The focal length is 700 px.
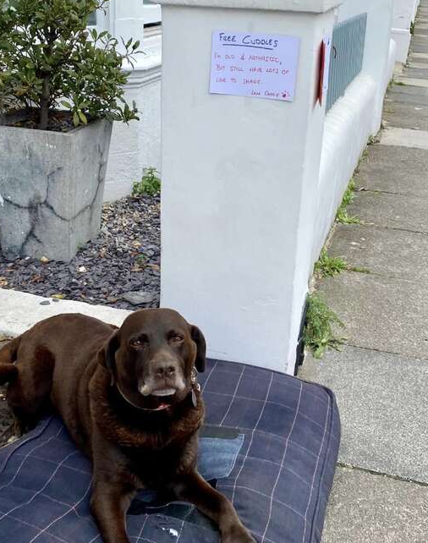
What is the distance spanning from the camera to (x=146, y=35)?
5807 mm

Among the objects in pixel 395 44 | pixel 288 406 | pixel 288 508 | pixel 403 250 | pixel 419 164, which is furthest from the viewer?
pixel 395 44

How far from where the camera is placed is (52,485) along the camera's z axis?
8.33 feet

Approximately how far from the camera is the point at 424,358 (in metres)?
3.86

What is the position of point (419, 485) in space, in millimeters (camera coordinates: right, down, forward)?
(840, 870, 2929)

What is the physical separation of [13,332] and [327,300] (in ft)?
6.32

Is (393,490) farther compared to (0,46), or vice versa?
(0,46)

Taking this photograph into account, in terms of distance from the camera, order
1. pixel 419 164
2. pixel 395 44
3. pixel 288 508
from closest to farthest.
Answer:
1. pixel 288 508
2. pixel 419 164
3. pixel 395 44

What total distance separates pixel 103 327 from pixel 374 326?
188 cm

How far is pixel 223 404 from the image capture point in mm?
3038

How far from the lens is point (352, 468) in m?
3.03

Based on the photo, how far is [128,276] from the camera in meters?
4.44

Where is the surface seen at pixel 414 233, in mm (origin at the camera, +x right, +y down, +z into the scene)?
(1603, -309, 5627)

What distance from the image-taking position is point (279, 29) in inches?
109

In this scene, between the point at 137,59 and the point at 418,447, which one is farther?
the point at 137,59

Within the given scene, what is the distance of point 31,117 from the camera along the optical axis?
462 cm

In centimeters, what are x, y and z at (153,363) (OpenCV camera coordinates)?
(-19, 28, 217)

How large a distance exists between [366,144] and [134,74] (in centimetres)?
380

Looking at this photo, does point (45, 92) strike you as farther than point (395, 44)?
No

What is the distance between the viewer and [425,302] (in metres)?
4.48

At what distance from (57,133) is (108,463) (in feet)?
7.87

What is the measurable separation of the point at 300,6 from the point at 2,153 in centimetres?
227

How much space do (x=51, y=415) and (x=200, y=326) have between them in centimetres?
83
